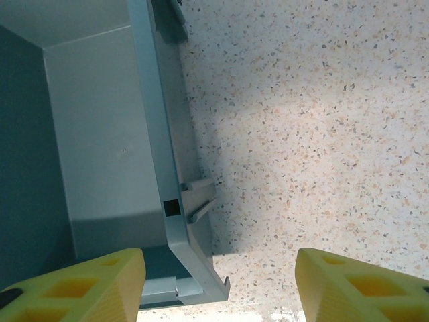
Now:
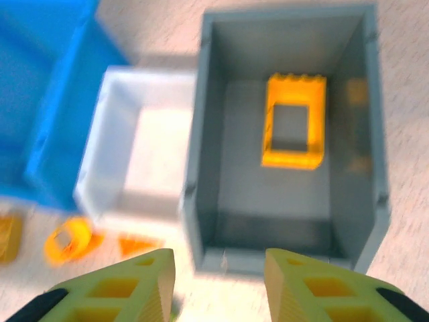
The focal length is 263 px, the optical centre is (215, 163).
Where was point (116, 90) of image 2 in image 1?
out of view
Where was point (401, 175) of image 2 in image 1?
[284, 122]
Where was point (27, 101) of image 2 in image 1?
out of view
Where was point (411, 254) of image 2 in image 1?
[309, 221]
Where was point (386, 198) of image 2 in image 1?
[178, 203]
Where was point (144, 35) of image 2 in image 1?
out of view
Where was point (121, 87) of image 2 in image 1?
out of view
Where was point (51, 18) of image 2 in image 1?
out of view
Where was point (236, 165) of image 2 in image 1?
[80, 159]
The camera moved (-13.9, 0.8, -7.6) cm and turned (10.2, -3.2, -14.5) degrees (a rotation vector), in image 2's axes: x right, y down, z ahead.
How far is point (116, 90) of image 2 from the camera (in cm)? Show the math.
Same point in image 1: out of view, so can't triangulate
Depth ≈ 30.5 cm
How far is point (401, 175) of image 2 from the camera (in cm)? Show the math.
Same point in image 1: (284, 122)
Lens distortion: small
With the camera's turn undone = (284, 122) rotated by (-10.2, 3.2, 14.5) degrees = (302, 189)
Parallax in x = 302 − 401 = -99 px
Pixels from centre = 302 − 215 = 87 px
Depth = (focal length × move right − pixels from centre × move ahead) ÷ parallax = (263 × (-13.9) − 87 × (-7.6)) ÷ (-99) = (-3655.7 − (-661.2)) ÷ (-99) = -2994.5 ÷ (-99) = 30.2 cm
